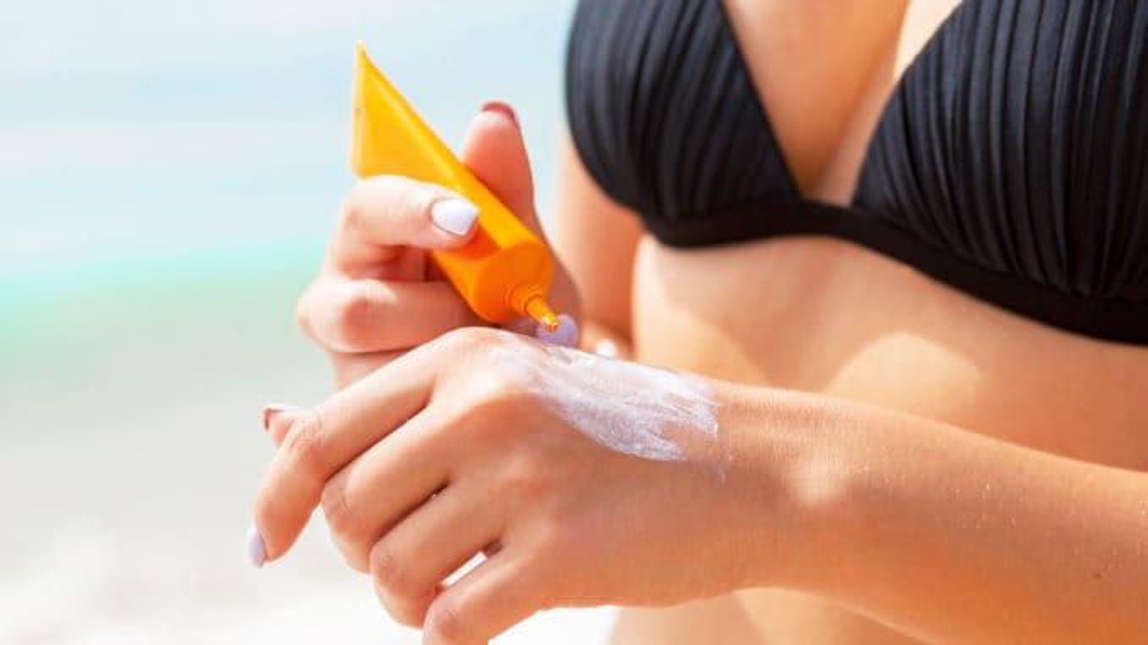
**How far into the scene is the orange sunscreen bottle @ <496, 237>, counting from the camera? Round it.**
0.63 meters

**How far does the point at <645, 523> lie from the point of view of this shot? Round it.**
0.58 meters

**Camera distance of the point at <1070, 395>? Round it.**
0.70 meters

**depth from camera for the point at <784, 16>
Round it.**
0.78 meters

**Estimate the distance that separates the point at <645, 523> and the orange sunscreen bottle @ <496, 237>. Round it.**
0.11 meters

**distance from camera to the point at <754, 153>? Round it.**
0.78 meters

